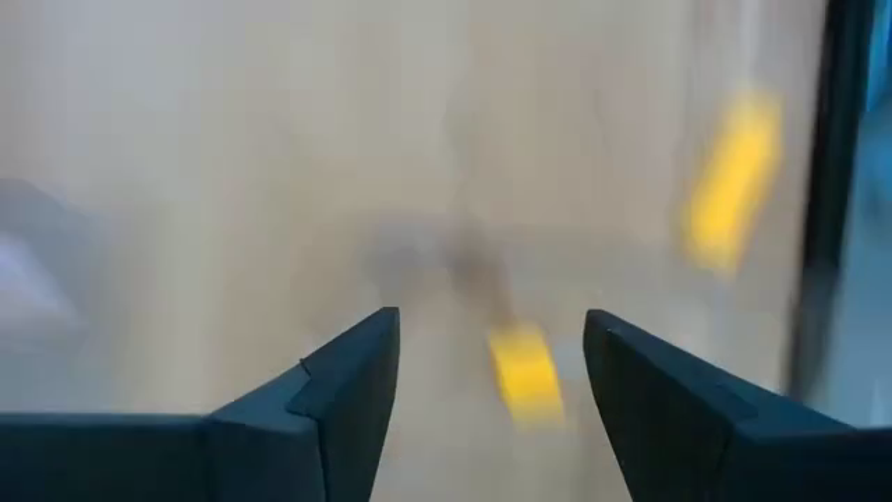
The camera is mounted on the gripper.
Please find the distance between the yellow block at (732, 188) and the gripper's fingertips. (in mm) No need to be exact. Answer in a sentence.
Right now, the yellow block at (732, 188) is 259 millimetres from the gripper tips.
